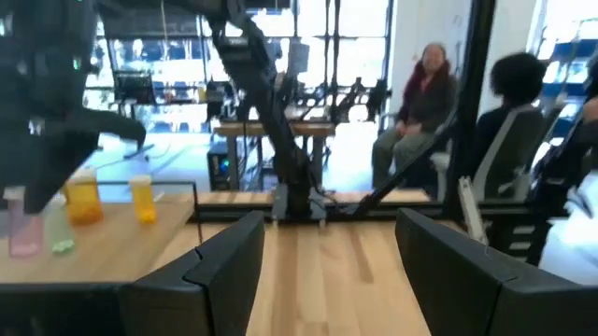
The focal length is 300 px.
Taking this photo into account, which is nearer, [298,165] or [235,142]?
[298,165]

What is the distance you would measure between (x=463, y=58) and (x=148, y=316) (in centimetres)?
74.2

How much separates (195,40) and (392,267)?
3.819m

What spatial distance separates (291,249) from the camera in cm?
60.8

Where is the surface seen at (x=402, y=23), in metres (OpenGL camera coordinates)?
(1.295, 1.905, -3.888)

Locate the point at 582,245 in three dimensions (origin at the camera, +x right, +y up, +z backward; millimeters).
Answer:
(2076, -549, -2217)

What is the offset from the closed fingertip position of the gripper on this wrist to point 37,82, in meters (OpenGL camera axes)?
(-0.229, 0.092, -0.138)

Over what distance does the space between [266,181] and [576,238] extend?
2.570 metres

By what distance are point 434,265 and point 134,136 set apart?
0.855 ft

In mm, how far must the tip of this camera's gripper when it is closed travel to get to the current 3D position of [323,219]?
592

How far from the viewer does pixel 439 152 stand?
729mm

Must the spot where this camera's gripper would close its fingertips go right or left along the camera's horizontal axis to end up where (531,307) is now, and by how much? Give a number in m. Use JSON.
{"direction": "right", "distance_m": 0.029}

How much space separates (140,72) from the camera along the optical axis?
3.690 m

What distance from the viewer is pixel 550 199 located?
724mm

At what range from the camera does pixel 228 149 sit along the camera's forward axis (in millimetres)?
2105

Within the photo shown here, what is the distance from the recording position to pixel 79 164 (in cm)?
27.8

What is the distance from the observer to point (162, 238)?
0.365 meters

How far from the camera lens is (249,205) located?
764 mm

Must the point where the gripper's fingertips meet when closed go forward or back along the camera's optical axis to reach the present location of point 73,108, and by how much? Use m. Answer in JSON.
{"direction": "forward", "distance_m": 0.153}

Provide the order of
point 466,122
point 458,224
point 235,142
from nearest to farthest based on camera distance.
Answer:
1. point 466,122
2. point 458,224
3. point 235,142

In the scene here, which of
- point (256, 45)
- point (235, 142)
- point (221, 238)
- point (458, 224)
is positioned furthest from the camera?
point (235, 142)

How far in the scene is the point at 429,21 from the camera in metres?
3.870

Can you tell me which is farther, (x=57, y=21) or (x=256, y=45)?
(x=256, y=45)

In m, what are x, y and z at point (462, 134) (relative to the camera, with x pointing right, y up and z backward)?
(0.355, 0.080, -0.663)

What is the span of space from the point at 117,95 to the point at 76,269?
4138 mm

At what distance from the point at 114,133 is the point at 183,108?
3843mm

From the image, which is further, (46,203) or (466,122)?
(466,122)
